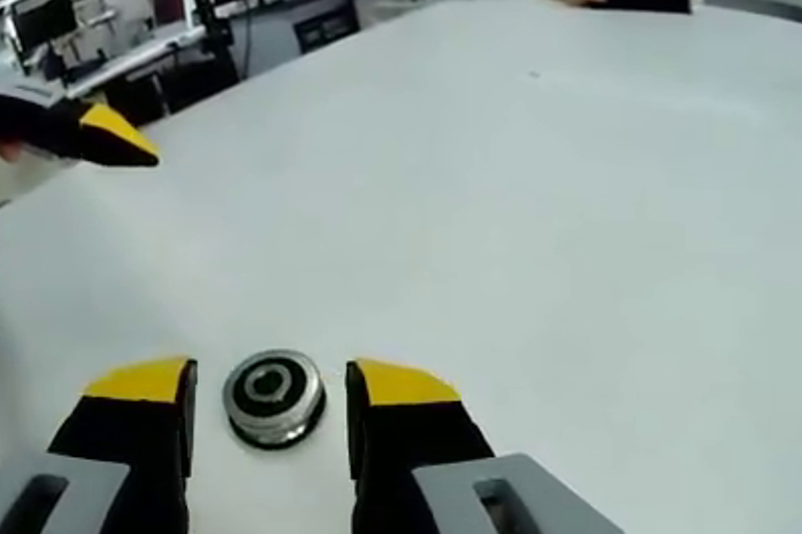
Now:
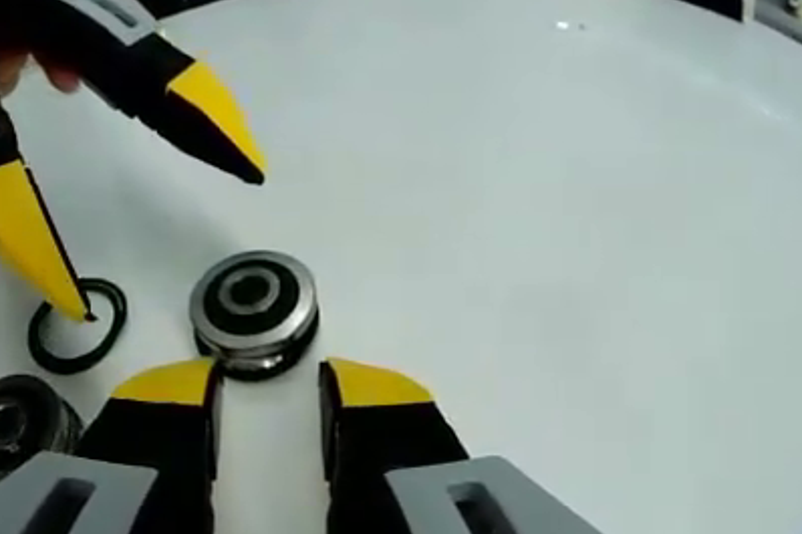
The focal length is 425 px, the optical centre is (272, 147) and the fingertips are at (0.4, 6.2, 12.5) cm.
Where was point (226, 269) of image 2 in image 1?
[248, 367]
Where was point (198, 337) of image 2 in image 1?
[232, 420]
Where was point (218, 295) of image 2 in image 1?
[244, 388]
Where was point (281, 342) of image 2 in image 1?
[297, 420]
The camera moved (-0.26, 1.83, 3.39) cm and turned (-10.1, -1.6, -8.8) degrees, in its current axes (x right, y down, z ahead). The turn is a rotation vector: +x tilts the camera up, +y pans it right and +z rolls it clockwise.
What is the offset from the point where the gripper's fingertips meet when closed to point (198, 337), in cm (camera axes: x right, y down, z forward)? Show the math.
Match in image 1: (232, 420)
Lens distortion: too large to triangulate
Estimated depth ≈ 13.2 cm
Right of the camera ≈ -2.5 cm
Down from the camera ≈ 6.4 cm
From the fingertips = (right, down, depth) − fingertips = (-2.5, 6.4, 13.2) − (0.4, 6.2, 12.5) = (-2.9, 0.2, 0.7) cm
Between the fingers? maybe
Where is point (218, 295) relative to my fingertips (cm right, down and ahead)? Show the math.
Match in image 1: (244, 388)
Lens distortion: too large to triangulate
Estimated depth ≈ 13.2 cm
Right of the camera ≈ -1.8 cm
Down from the camera ≈ 4.8 cm
From the fingertips = (right, down, depth) − fingertips = (-1.8, 4.8, 13.2) − (0.4, 6.2, 12.5) = (-2.2, -1.4, 0.7) cm
Between the fingers? maybe
